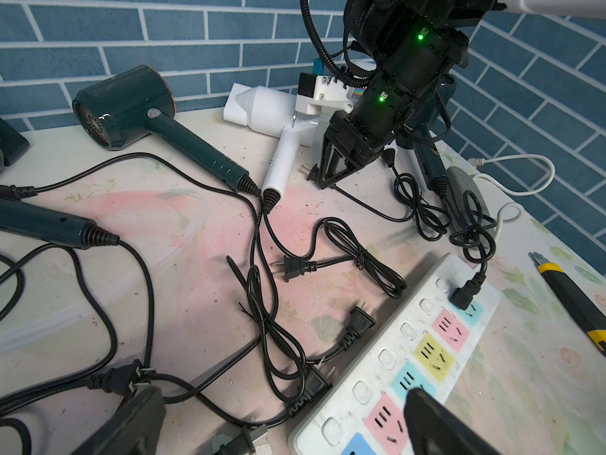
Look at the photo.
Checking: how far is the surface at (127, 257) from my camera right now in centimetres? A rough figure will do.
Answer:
27 centimetres.
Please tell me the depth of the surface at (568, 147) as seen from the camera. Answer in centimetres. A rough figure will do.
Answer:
50 centimetres.
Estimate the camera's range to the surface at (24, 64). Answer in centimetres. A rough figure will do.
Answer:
31 centimetres.
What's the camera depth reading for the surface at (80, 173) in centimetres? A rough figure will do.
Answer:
31 centimetres.
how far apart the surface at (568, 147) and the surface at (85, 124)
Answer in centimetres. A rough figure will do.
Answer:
78 centimetres.
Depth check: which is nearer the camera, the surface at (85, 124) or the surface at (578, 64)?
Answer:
The surface at (85, 124).
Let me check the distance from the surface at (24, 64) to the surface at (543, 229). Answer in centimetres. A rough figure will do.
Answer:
82 centimetres.
